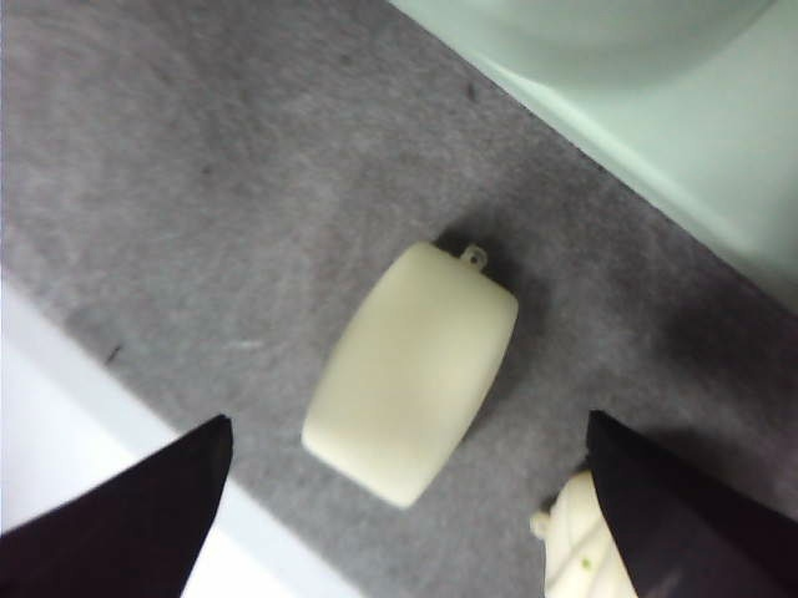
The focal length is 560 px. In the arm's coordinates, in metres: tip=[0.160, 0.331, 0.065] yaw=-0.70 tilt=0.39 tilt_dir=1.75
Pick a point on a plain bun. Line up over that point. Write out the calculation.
Plain bun: at (412, 375)
Going straight down, the gripper lands at: (418, 426)
Offset right in the picture ≈ -0.001 m
Offset up in the picture ≈ 0.011 m
Picture right, in the arm's axes = (cos(yaw), sin(yaw)) = (cos(-0.70), sin(-0.70)) = (0.765, -0.644)
Picture up, in the arm's axes = (-sin(yaw), cos(yaw)) = (0.644, 0.765)
Move = offset right × picture right + offset up × picture up = -0.001 × (0.765, -0.644) + 0.011 × (0.644, 0.765) = (0.006, 0.009) m
Target = tip + move = (0.160, 0.331) + (0.006, 0.009) = (0.166, 0.340) m
Length of the move = √(0.006² + 0.009²) = 0.011 m
Already lined up (within 0.02 m)? 0.011 < 0.02, so yes
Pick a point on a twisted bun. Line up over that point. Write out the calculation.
Twisted bun: at (576, 548)
Going straight down, the gripper lands at: (418, 426)
Offset right in the picture ≈ 0.035 m
Offset up in the picture ≈ -0.036 m
Picture right, in the arm's axes = (cos(yaw), sin(yaw)) = (cos(-0.70), sin(-0.70)) = (0.765, -0.644)
Picture up, in the arm's axes = (-sin(yaw), cos(yaw)) = (0.644, 0.765)
Move = offset right × picture right + offset up × picture up = 0.035 × (0.765, -0.644) + (-0.036) × (0.644, 0.765) = (0.004, -0.050) m
Target = tip + move = (0.160, 0.331) + (0.004, -0.050) = (0.164, 0.281) m
Length of the move = √(0.004² + (-0.050)²) = 0.050 m
Already lined up (within 0.02 m)? 0.050 ≥ 0.02, so no
